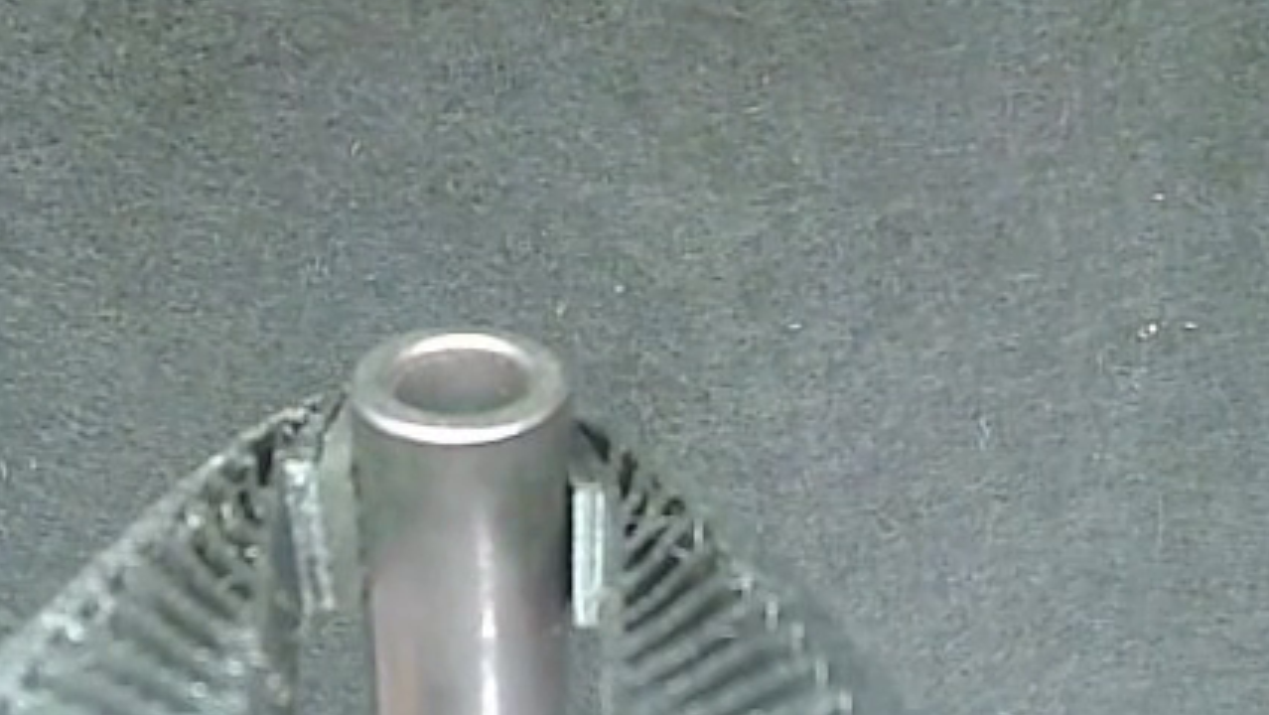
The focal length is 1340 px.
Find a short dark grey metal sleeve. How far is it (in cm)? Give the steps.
Location: (451, 552)
Opposite edges: (361, 554), (570, 554)
Span in pixels = 570 - 361 = 209 px
Actual span ≈ 1.9 cm
Distance from the camera = focal length × actual span / span in pixels = 1340 × 1.9 / 209 = 12.2 cm
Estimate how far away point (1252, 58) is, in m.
0.186
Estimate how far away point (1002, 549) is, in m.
0.207
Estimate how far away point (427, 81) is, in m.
0.191
